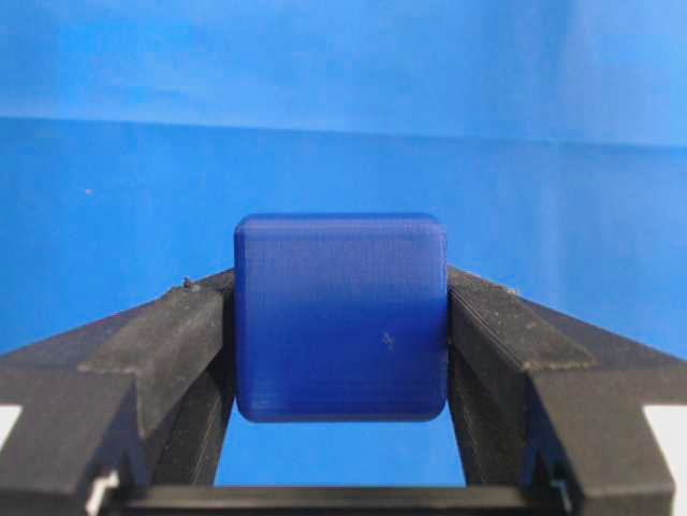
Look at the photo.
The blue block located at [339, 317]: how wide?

4.2 cm, roughly.

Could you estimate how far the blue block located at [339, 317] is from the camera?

The blue block located at [339, 317] sits about 13.7 cm away.

